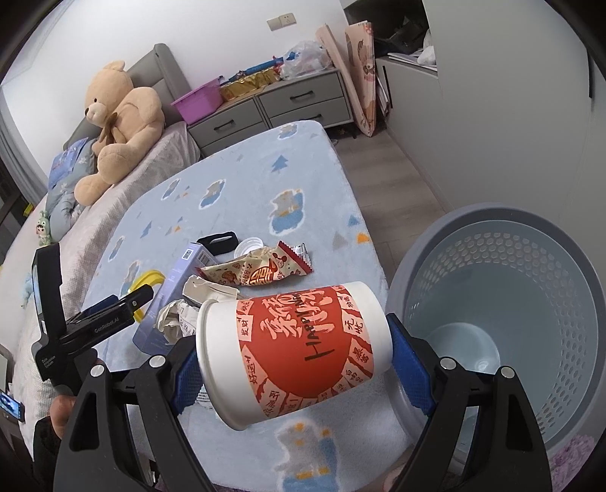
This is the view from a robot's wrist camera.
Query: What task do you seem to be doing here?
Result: Clearing rubbish into a bin
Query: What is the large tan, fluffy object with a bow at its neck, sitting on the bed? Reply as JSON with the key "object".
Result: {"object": "teddy bear"}
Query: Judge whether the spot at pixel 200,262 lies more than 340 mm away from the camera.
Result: no
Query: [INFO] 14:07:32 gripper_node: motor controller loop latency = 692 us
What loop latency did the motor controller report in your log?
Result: The motor controller reported a loop latency of 692 us.
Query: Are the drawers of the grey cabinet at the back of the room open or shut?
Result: The drawers of the grey cabinet are shut.
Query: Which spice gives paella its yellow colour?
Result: Saffron
